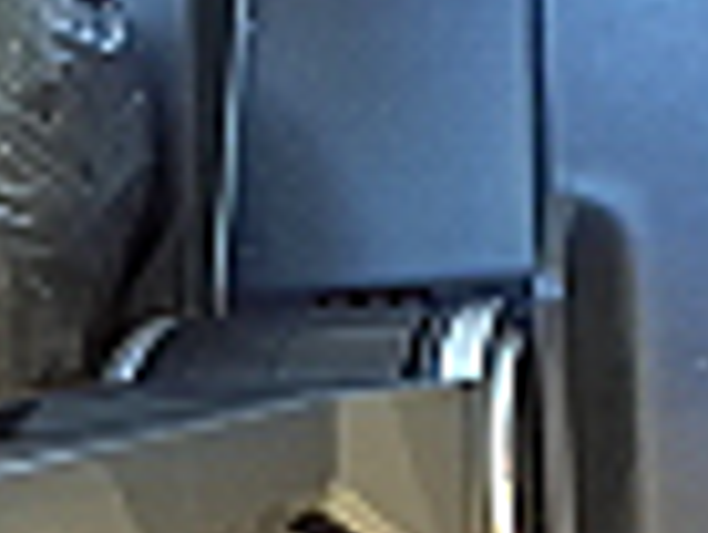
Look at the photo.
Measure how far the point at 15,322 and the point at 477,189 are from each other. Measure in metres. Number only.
0.227

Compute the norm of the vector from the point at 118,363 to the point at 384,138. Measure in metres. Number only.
0.188

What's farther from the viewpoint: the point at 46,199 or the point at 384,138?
point at 384,138

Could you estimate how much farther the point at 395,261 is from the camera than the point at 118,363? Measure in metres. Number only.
0.085

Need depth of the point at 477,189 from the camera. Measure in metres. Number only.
0.466

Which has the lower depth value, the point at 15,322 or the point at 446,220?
point at 15,322

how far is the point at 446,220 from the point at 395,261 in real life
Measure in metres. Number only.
0.035

